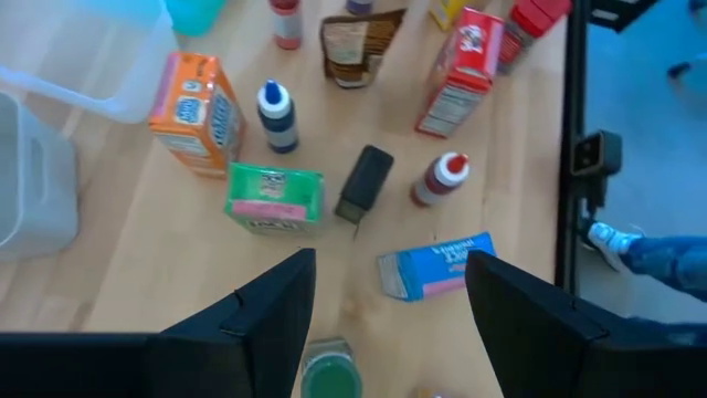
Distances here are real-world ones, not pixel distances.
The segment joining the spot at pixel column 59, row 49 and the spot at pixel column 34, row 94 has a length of 59 mm.
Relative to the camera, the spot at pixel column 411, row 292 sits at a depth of 269 mm.
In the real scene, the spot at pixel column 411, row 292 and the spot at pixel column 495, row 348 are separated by 185 mm, point to point.
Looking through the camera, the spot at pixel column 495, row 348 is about 87 mm away.
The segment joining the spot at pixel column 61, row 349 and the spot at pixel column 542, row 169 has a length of 480 mm.
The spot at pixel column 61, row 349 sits 35 mm from the camera.
